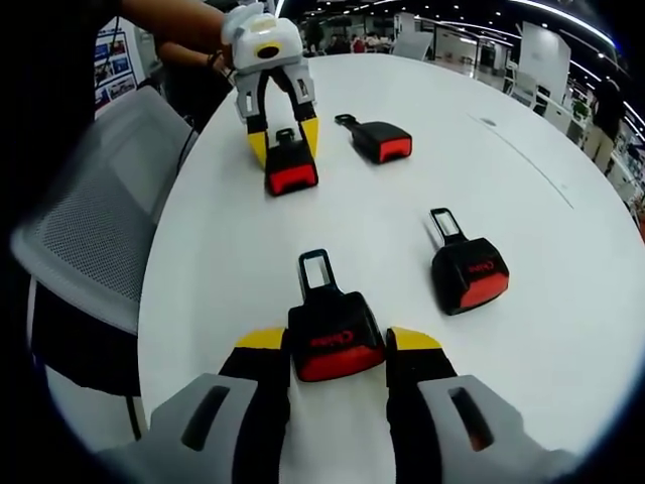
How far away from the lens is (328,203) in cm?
20.2

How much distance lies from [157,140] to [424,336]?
0.484 meters

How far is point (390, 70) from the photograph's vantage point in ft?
2.110

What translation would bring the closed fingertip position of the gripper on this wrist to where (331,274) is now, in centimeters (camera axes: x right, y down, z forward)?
(-0.3, -3.5, 2.6)

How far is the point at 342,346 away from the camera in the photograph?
0.100m

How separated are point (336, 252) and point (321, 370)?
0.304 ft

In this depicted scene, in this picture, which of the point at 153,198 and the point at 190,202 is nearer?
the point at 190,202

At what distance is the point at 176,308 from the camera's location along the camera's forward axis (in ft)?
0.473

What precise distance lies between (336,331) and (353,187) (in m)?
0.150

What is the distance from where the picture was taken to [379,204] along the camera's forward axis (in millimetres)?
196

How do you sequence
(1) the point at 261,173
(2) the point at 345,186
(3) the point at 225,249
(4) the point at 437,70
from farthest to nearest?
(4) the point at 437,70 > (1) the point at 261,173 > (2) the point at 345,186 > (3) the point at 225,249

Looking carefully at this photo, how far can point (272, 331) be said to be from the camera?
9.9 centimetres

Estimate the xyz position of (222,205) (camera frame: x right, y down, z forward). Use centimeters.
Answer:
(-12.1, -3.6, 21.8)

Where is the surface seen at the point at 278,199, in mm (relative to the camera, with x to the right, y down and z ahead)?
(-52, -39, 213)

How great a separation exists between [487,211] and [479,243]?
8.7cm

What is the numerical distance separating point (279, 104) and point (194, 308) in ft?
1.566

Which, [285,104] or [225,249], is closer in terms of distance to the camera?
[225,249]

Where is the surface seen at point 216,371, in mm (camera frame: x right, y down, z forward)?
(-80, 96, 113)

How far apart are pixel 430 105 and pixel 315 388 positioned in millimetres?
536

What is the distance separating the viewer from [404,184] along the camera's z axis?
0.697 feet

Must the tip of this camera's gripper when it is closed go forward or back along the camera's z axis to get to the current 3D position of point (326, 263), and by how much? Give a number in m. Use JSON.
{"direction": "forward", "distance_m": 0.033}

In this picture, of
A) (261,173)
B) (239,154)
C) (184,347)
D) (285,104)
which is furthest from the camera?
(285,104)

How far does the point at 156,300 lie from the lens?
0.485 ft

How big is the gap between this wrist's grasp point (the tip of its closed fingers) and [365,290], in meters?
0.038

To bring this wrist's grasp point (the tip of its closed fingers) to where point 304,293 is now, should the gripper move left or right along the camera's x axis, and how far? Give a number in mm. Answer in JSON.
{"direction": "left", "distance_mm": 20}

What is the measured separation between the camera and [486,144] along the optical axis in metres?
0.271
